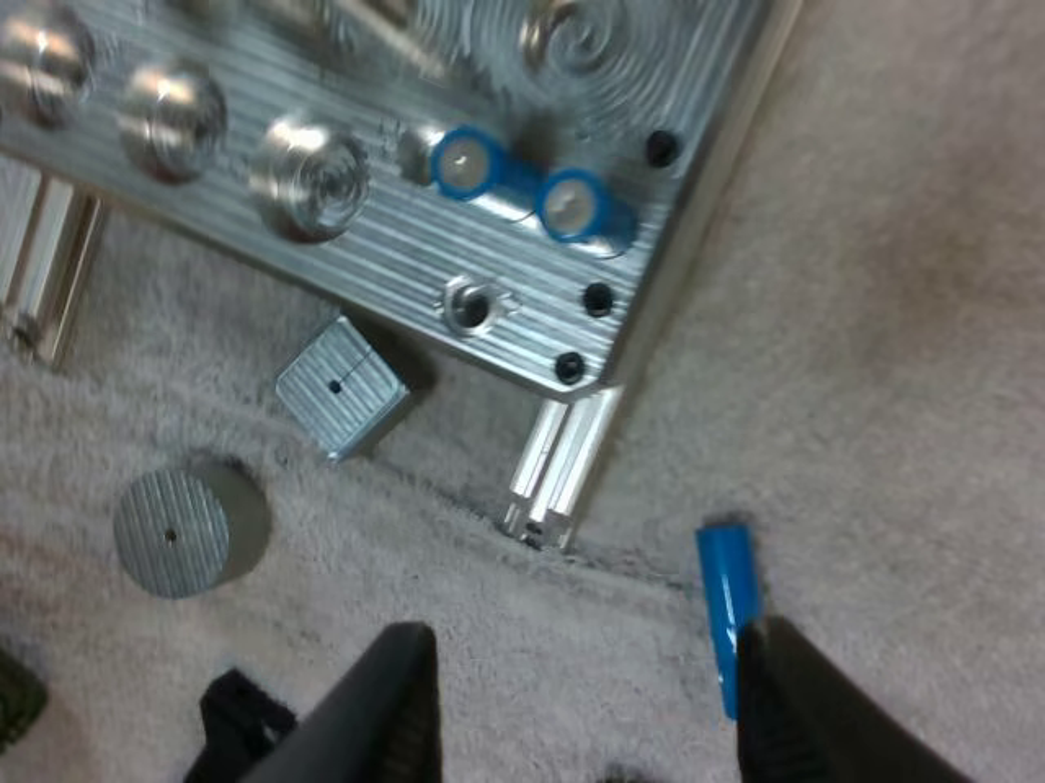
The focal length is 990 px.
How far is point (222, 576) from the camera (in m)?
0.38
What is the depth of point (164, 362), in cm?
40.0
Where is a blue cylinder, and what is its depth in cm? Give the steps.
Location: (578, 211)
Endpoints: (580, 243), (597, 177)
Size in the image = √((597 - 580)² + (243 - 177)²) = 68 px
True size ≈ 1.7 cm
Depth = focal length × true size / size in the image = 990 × 1.7 / 68 = 24.8 cm
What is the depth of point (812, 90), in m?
0.33
